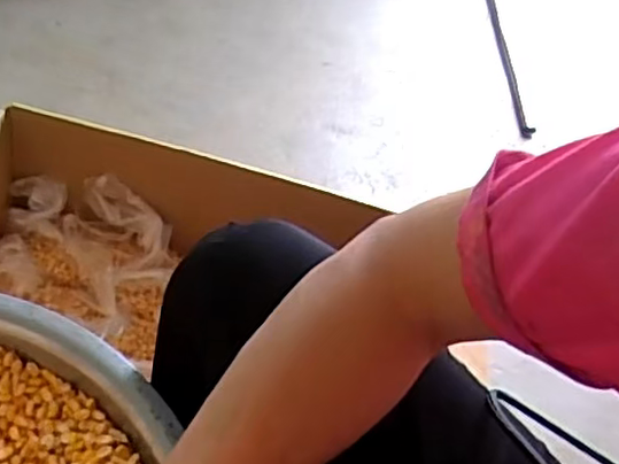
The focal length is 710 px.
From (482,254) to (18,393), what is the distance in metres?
0.35

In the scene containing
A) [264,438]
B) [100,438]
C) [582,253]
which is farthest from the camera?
[100,438]

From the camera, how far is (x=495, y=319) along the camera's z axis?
0.34m

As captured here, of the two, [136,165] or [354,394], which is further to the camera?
[136,165]

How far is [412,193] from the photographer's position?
1120 mm

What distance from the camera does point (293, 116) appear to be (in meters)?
1.18

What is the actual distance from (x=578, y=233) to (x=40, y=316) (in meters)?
0.37

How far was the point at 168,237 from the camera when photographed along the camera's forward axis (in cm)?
84.7

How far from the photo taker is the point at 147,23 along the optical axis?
1.38m

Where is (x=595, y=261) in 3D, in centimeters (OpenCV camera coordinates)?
(10.4, 1.0, 29.1)

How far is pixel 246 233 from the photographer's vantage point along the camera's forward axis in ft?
1.45

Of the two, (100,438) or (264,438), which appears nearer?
(264,438)

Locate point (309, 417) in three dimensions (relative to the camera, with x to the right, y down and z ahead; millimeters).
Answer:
(-2, 91, 367)

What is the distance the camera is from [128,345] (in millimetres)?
778

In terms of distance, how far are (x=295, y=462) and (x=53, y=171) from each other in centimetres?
55.5

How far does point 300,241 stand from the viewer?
1.459 ft

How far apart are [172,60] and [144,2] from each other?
206 millimetres

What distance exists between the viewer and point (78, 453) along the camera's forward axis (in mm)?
479

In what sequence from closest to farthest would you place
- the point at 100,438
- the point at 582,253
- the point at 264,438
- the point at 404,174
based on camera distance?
the point at 582,253, the point at 264,438, the point at 100,438, the point at 404,174

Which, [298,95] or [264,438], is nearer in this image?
[264,438]

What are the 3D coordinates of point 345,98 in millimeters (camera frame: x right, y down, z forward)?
(57, -232, 1232)

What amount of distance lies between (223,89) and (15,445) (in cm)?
84.6

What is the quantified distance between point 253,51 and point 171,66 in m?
0.15
